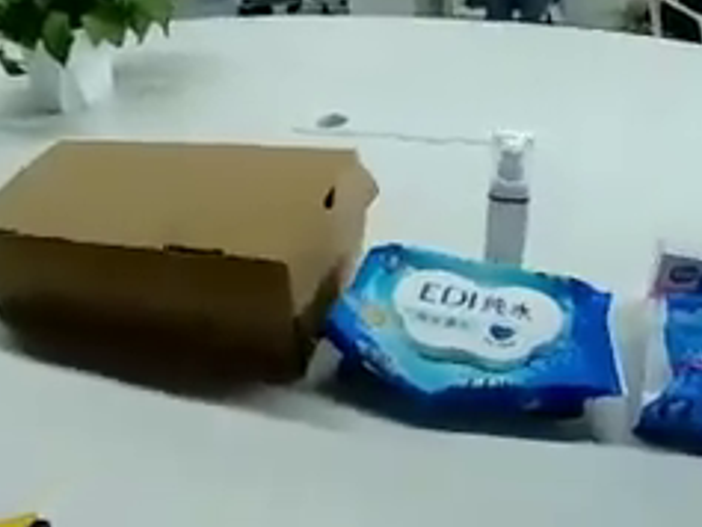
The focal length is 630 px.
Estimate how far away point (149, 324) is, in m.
0.406
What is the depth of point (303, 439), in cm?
35.9
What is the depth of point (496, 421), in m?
0.367
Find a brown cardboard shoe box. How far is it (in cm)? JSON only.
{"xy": [188, 256], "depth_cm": 36.4}
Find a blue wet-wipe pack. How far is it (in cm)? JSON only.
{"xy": [466, 336], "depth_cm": 38.2}
